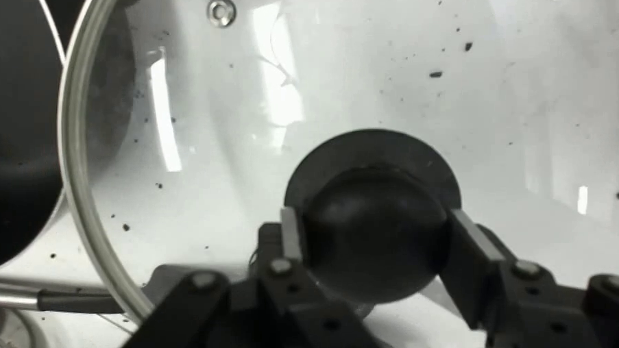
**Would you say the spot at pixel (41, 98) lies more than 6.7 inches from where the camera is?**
yes

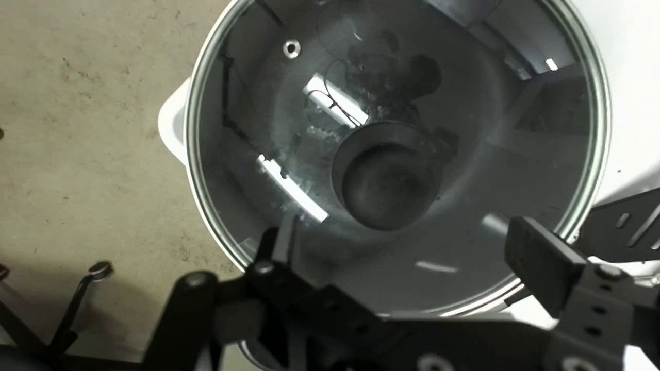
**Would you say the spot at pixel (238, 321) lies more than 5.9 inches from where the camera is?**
no

